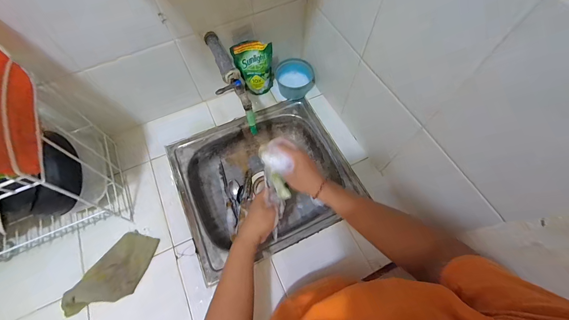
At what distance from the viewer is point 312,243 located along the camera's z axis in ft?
1.920

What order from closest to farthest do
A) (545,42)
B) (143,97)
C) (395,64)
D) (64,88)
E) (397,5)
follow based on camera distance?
(545,42)
(397,5)
(395,64)
(64,88)
(143,97)

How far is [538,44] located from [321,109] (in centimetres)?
51.7

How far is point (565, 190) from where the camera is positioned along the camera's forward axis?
12.25 inches

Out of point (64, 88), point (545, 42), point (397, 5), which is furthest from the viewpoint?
point (64, 88)

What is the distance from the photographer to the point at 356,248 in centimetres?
58.0

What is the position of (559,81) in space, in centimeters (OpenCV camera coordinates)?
(28.6, -8.2, 25.6)

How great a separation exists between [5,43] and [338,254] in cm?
75.4

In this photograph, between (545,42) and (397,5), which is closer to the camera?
(545,42)

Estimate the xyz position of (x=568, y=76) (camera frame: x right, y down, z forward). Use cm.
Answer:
(28.4, -8.3, 24.6)

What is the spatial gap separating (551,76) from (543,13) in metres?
0.066

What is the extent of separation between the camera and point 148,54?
0.598 metres

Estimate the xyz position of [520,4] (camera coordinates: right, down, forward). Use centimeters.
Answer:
(24.3, -16.0, 25.4)

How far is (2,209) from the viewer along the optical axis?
0.464 m

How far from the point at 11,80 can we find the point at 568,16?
72.6 centimetres

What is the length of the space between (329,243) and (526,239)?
34.2cm

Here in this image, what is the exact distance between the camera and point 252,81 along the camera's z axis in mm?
717

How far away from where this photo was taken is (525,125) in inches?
12.28

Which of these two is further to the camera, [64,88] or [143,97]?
[143,97]

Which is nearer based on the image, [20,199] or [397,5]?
[397,5]

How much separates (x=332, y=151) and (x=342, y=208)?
277mm

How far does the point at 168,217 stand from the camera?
2.017 ft

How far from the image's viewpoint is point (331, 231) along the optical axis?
1.929ft
